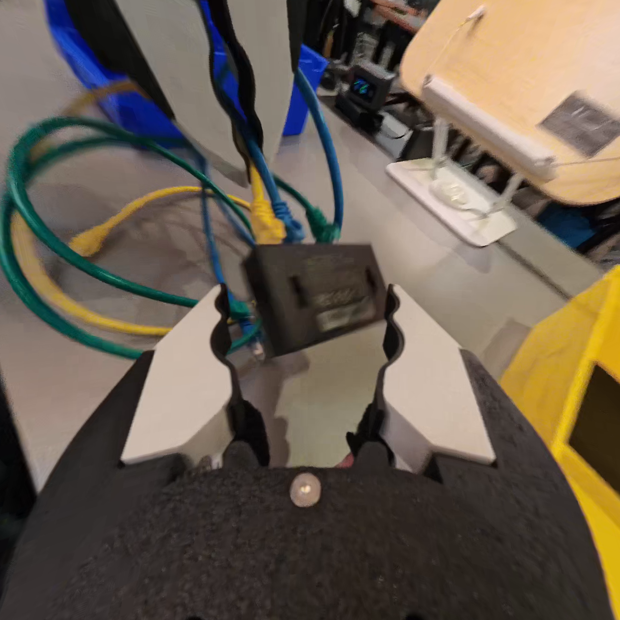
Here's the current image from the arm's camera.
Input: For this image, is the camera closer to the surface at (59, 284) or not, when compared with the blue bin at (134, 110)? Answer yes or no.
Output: Yes
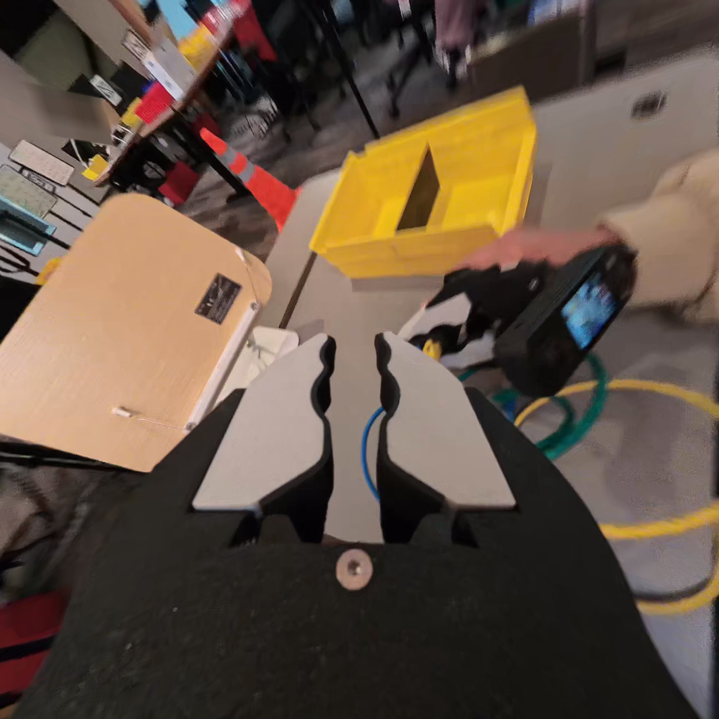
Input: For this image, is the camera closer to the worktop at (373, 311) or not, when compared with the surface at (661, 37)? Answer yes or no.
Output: Yes
